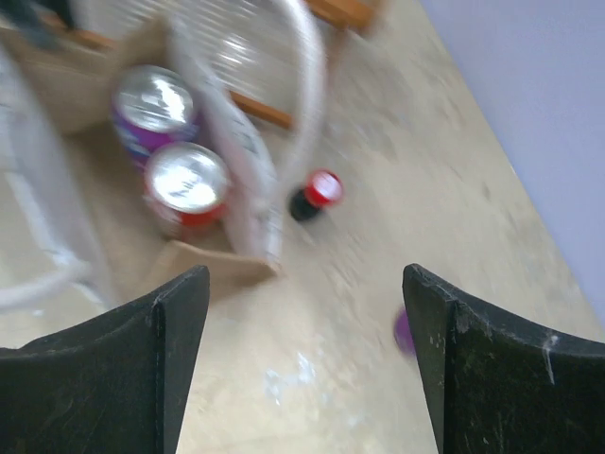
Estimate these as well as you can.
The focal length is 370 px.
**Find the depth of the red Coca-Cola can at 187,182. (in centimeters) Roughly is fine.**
Its depth is about 28 cm.

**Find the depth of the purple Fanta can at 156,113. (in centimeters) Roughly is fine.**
Its depth is about 28 cm.

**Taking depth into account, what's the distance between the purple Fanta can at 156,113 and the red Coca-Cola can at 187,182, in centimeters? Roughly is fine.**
Looks like 6 cm.

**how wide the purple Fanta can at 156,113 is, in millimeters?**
About 65 mm across.

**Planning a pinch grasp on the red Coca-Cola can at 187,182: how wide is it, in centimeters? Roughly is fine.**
7 cm, roughly.

